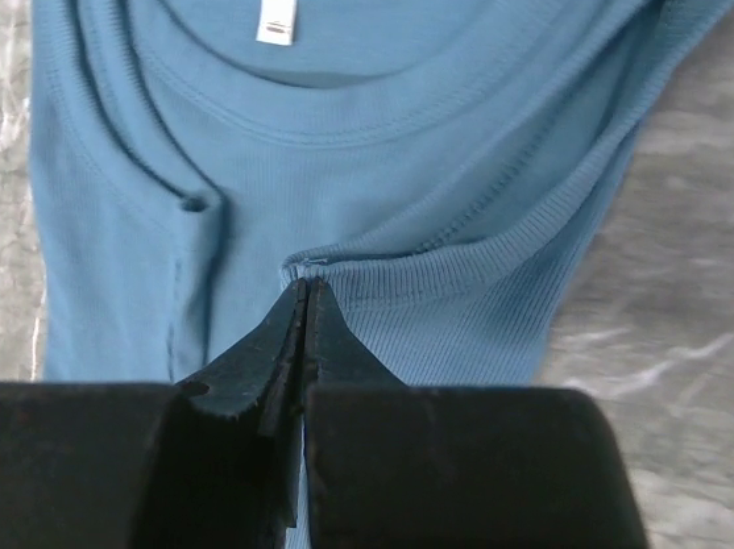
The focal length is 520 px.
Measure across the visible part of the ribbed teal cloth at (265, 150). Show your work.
True size ≈ 21.9 cm
Opposite edges: (32, 150), (630, 150)
Apparent size = 630 − 32 = 598 px
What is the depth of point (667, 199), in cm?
15.1
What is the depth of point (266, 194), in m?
0.187
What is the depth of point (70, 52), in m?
0.195
